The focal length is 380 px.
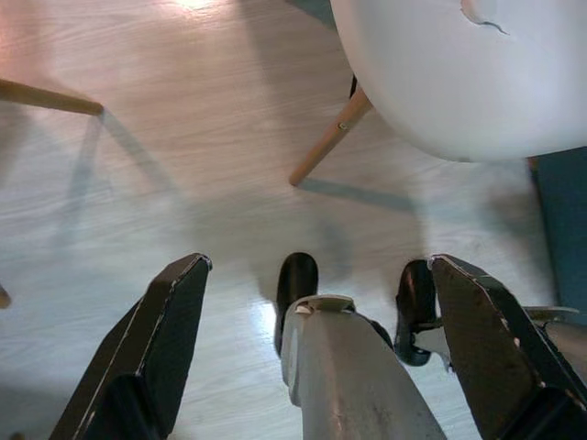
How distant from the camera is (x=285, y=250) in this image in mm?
685

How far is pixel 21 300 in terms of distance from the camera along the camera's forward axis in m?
0.65

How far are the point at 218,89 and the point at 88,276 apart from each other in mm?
407

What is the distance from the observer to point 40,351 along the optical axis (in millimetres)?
659

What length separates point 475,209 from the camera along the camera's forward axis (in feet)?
2.41

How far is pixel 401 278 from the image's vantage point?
0.70 meters

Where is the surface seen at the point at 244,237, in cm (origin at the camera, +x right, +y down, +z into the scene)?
(-9.5, 3.5, 68.0)

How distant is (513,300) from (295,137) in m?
0.63

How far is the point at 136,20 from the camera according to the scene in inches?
25.63

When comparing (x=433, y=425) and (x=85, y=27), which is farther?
(x=85, y=27)

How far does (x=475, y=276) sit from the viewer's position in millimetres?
91

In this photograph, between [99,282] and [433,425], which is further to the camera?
[99,282]

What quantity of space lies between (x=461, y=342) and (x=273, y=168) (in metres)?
0.61

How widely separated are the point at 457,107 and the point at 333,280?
482 mm

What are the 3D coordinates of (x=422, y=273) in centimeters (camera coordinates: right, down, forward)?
(22.9, 10.0, 68.3)

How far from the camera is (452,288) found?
3.91 inches

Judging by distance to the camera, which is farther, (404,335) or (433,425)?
(404,335)

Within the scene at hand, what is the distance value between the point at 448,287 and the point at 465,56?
19.7 cm

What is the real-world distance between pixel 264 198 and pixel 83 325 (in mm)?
396

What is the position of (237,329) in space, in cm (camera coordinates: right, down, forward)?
(-10.9, 20.1, 67.8)

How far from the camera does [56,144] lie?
2.132ft
